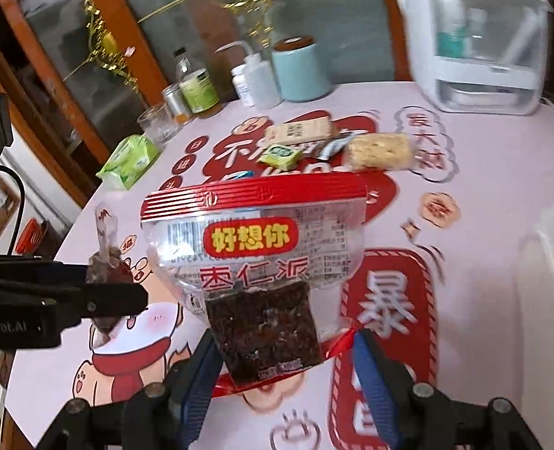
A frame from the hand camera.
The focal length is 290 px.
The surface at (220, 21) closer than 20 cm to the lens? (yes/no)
No

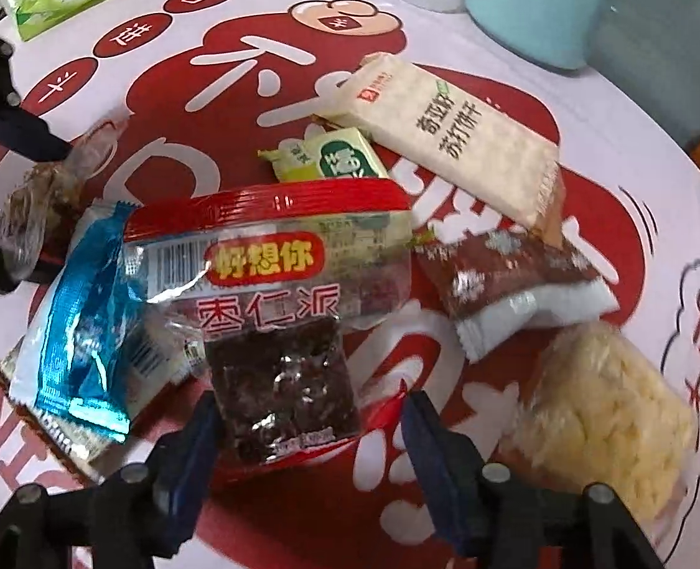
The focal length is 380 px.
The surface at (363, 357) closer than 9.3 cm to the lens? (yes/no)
No

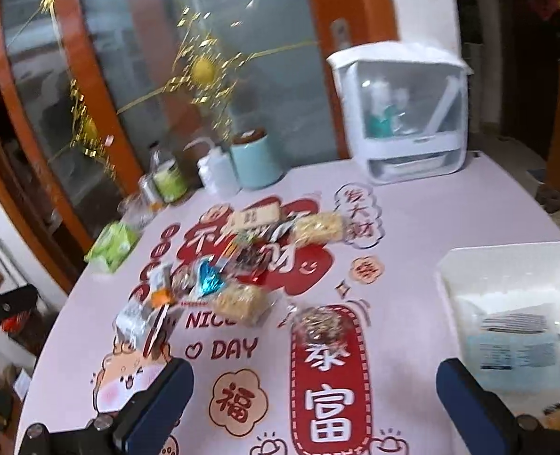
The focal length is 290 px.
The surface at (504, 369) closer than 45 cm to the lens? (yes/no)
Yes

